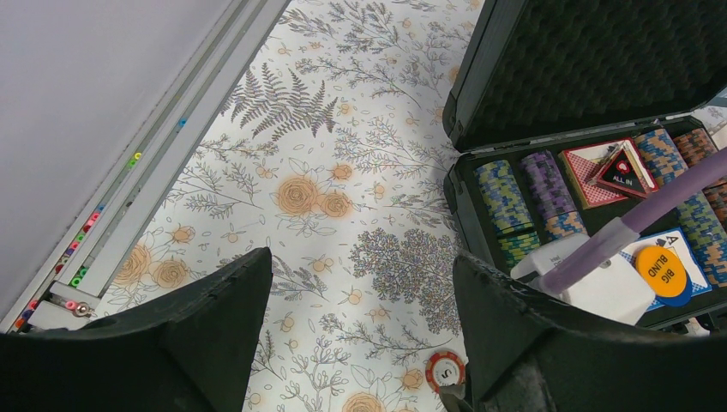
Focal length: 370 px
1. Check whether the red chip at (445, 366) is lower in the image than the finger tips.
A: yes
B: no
A
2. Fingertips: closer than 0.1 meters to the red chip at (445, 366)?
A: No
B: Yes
A
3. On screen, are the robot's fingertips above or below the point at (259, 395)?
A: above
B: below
A
